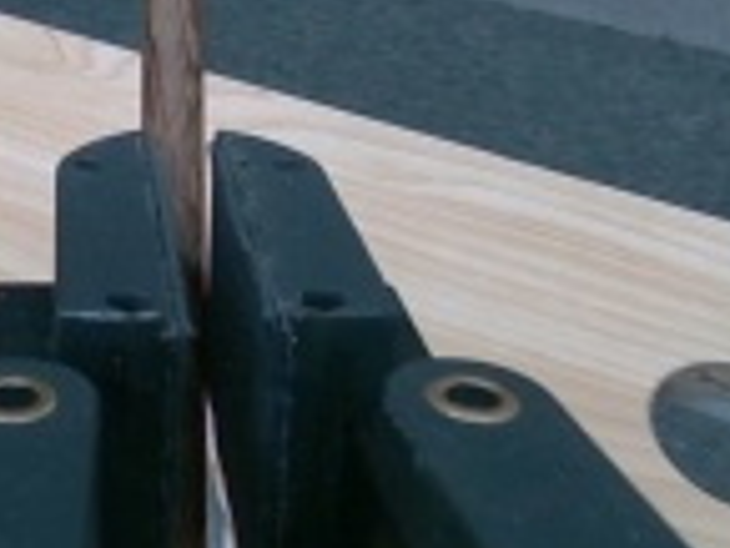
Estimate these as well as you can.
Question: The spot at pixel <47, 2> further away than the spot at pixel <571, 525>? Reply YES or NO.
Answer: YES.

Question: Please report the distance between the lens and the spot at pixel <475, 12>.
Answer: About 57.6 in.

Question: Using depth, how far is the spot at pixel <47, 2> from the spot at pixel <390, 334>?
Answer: About 56.5 in.

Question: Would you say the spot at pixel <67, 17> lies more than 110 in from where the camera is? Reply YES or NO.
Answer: NO.

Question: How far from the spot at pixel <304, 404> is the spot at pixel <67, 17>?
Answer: About 55.1 in.

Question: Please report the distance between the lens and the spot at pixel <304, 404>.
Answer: About 3.1 in.

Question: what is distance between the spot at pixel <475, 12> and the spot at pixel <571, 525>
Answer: About 57.0 in.

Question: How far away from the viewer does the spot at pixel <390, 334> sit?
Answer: About 3.1 in.

